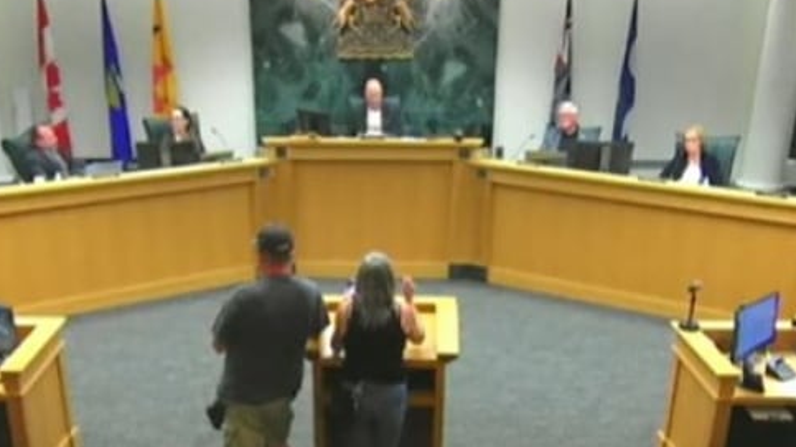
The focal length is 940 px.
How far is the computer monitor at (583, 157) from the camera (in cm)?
730.5
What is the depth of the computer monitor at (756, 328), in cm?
461.3
